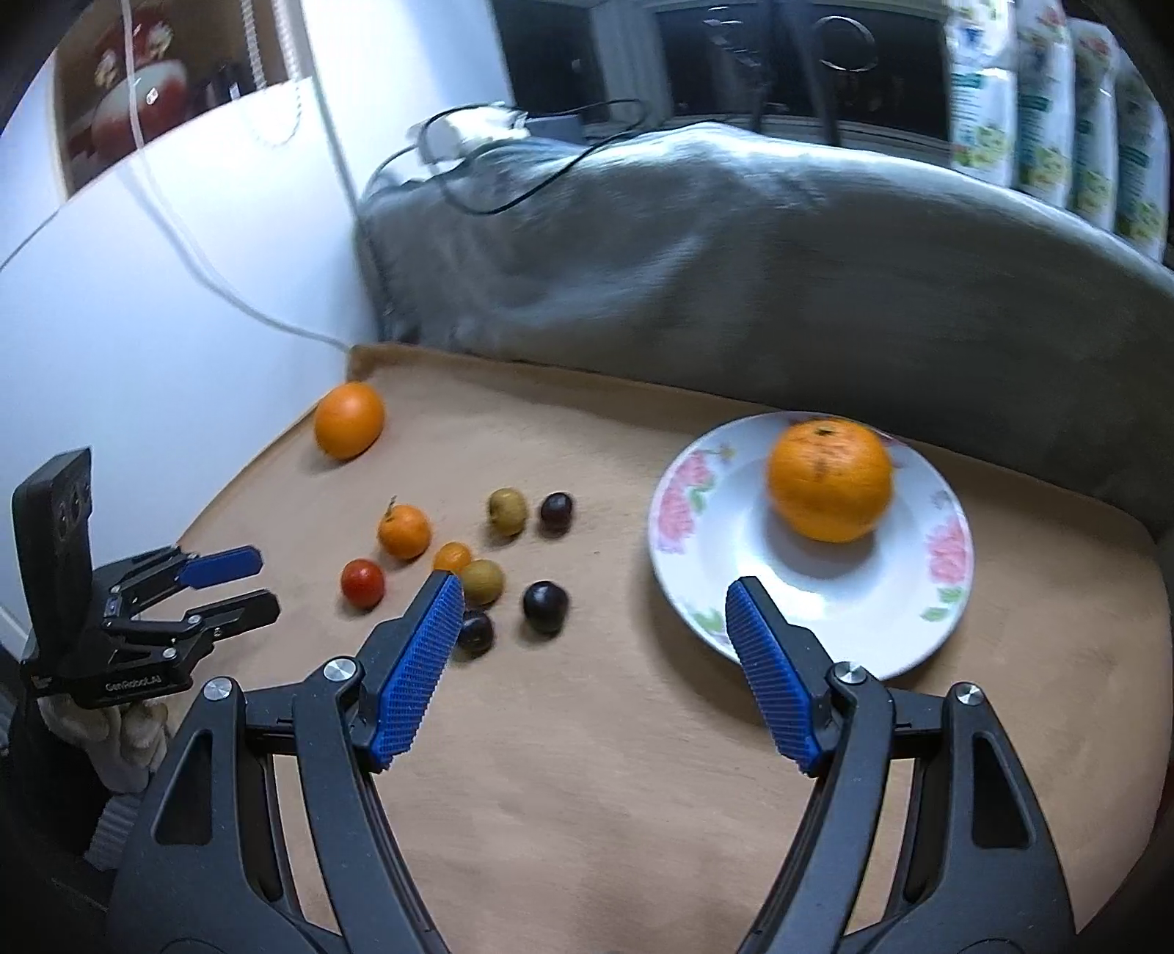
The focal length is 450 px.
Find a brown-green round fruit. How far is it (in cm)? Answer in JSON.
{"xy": [483, 581], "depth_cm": 23.9}
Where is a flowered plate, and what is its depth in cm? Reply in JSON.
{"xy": [882, 601], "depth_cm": 18.7}
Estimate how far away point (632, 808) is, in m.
0.15
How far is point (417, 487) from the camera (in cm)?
33.3
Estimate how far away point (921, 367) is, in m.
0.21
